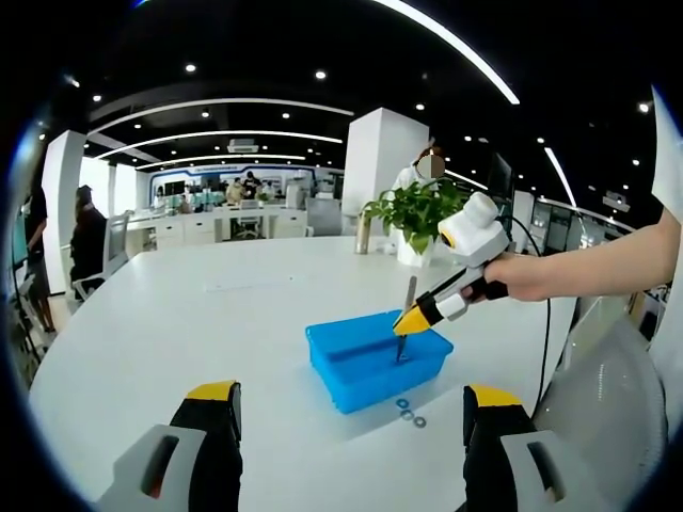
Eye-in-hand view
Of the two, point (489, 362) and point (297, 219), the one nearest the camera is point (489, 362).
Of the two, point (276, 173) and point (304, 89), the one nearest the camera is point (304, 89).
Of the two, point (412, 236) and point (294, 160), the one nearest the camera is point (412, 236).
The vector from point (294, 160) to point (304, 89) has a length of 8.5 ft.
